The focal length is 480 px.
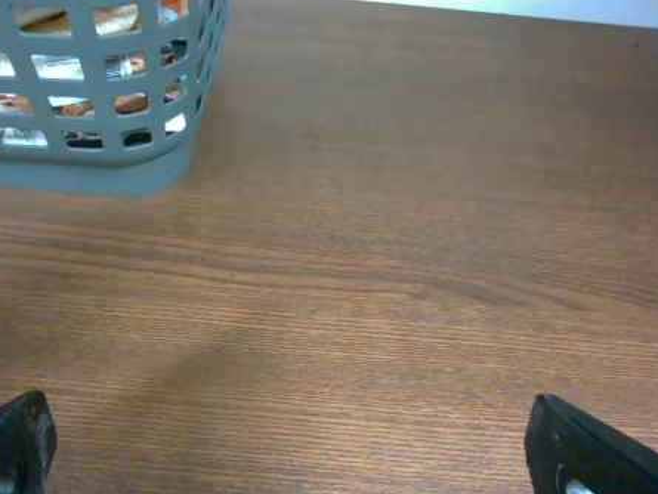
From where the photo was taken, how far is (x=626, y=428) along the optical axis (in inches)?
9.64

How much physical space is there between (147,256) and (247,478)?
13.6 centimetres

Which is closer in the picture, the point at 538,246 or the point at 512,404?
the point at 512,404

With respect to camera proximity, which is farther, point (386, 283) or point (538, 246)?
point (538, 246)

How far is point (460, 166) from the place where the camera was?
36.8 cm

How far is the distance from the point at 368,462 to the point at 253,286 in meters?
0.109

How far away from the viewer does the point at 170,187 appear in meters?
0.313

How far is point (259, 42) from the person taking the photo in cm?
46.3

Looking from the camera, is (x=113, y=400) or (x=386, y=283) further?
(x=386, y=283)

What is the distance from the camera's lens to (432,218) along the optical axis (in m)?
0.326

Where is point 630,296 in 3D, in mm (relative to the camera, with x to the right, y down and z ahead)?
(181, 30, 303)

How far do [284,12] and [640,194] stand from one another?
0.379m

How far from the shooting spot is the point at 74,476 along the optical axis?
0.633 feet

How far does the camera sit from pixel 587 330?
0.282m

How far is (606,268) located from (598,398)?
9.7 cm

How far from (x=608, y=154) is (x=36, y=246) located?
425mm

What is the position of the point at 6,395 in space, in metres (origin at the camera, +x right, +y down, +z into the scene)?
(-0.149, 0.069, 0.210)

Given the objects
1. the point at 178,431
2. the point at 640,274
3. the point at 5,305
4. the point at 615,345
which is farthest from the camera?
the point at 640,274

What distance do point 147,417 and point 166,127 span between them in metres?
0.160

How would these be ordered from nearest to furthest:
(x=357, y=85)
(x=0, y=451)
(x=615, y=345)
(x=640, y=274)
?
(x=0, y=451)
(x=615, y=345)
(x=640, y=274)
(x=357, y=85)

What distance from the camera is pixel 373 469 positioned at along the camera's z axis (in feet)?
0.702

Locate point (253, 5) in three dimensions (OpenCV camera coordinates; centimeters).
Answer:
(-8.3, -26.5, 51.6)

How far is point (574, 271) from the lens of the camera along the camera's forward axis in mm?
311
